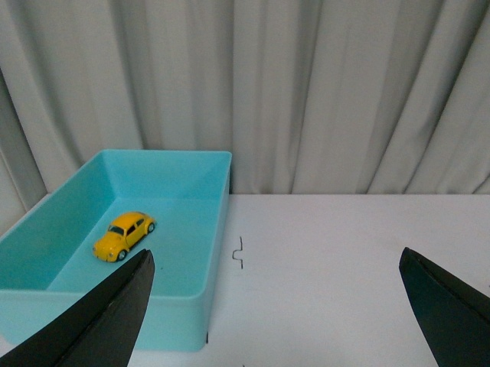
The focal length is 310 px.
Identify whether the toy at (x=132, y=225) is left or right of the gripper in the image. Left, that's it.
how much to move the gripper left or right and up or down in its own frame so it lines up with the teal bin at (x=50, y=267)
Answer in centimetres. It's 27.0 cm left and 22.8 cm down in the gripper's frame.
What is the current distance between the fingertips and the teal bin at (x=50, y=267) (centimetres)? The gap is 41.8 cm.
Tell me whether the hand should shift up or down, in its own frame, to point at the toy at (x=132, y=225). In the tool frame, the vertical direction toward the toy at (x=132, y=225) is down.
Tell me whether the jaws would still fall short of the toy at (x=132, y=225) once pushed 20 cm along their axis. Yep.
